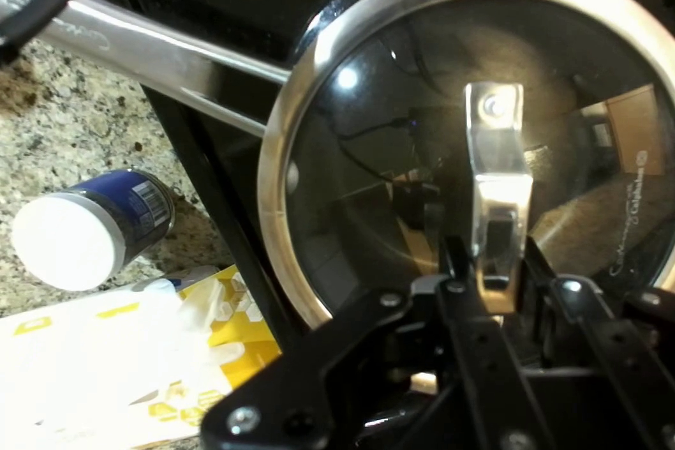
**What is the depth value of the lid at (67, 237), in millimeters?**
298

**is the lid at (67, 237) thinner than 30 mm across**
nope

